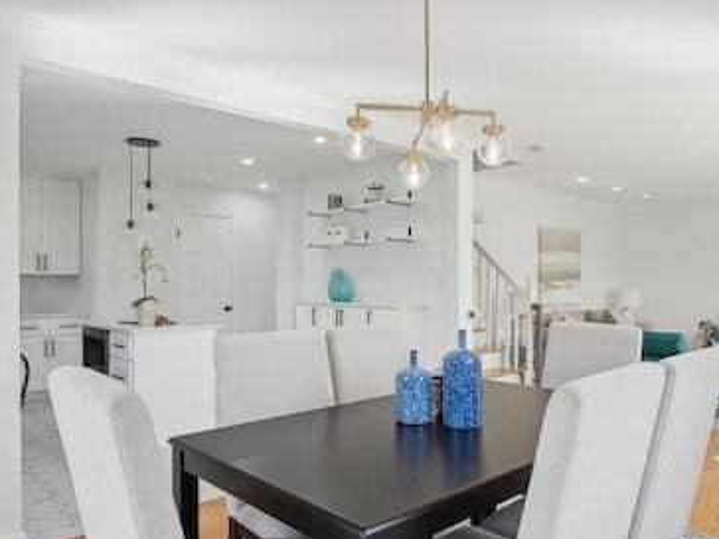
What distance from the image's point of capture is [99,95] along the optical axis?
147 inches

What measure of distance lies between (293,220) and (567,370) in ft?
14.0

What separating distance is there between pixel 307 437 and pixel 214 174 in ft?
15.9

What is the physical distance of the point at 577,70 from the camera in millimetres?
3205

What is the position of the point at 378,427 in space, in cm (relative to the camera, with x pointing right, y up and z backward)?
(7, -51, -193)

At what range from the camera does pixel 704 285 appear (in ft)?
26.3

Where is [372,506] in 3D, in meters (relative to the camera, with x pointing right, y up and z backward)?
(0.03, -0.51, -1.26)

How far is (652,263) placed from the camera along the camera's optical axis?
8.60 m

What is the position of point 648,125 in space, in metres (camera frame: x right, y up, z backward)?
(2.13, 1.06, -4.25)

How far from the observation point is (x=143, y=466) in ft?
3.59

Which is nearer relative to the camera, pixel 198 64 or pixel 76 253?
pixel 198 64

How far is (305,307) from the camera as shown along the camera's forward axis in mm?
6042

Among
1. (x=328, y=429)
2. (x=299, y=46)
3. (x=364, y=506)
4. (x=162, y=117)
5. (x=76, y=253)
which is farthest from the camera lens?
(x=76, y=253)

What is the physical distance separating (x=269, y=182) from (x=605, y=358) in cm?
489

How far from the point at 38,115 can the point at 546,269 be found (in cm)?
541

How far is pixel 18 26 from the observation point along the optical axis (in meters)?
2.78

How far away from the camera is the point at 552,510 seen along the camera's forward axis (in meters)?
1.06

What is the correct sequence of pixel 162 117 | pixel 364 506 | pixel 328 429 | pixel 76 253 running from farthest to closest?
pixel 76 253
pixel 162 117
pixel 328 429
pixel 364 506

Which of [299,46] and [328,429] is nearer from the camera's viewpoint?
[328,429]

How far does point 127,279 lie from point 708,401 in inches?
228

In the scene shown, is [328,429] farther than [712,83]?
No

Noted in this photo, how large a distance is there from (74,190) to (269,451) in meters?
5.58

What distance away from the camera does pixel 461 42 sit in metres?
2.89
